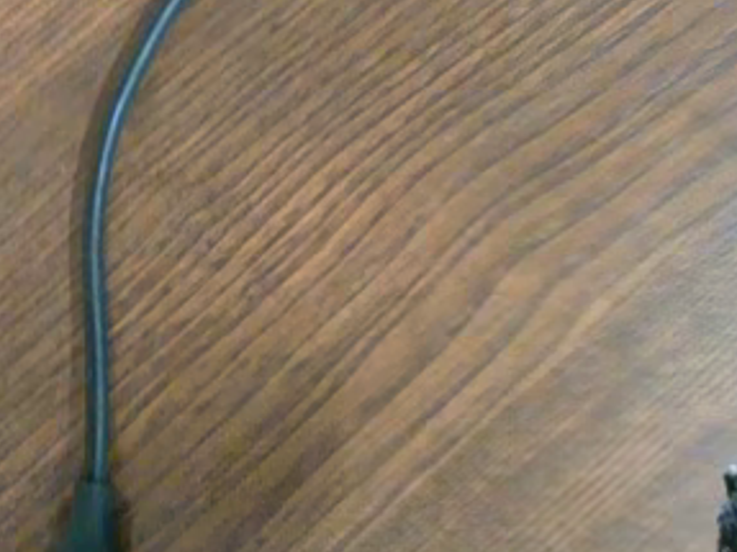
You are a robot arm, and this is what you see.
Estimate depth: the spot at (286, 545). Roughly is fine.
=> I'd estimate 15 centimetres.
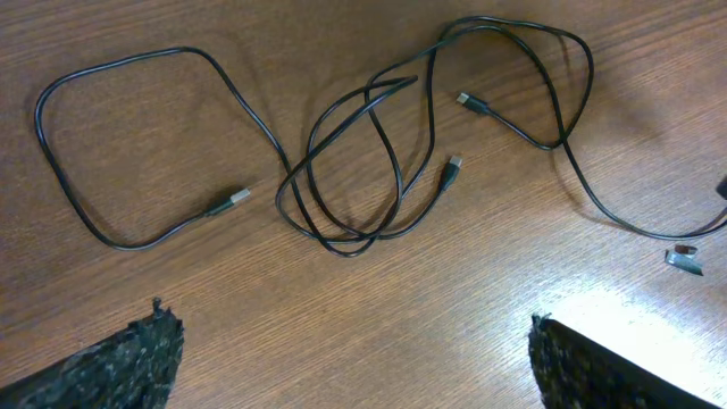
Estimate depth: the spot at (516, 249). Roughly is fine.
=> I'd estimate 28 centimetres.
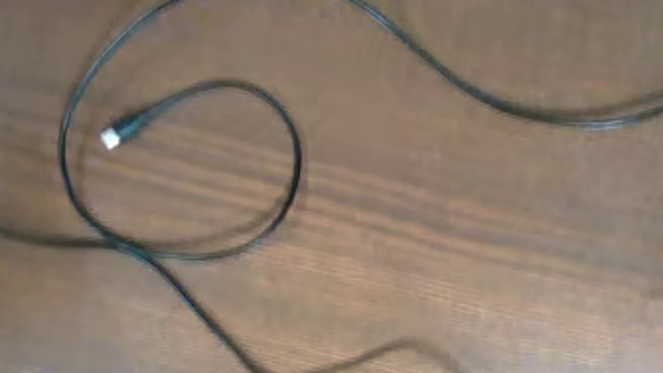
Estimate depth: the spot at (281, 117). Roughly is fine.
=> I'd estimate 36 centimetres.
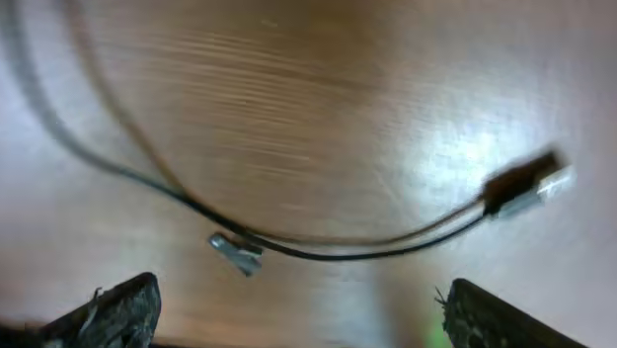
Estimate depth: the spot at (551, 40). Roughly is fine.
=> I'd estimate 10 centimetres.
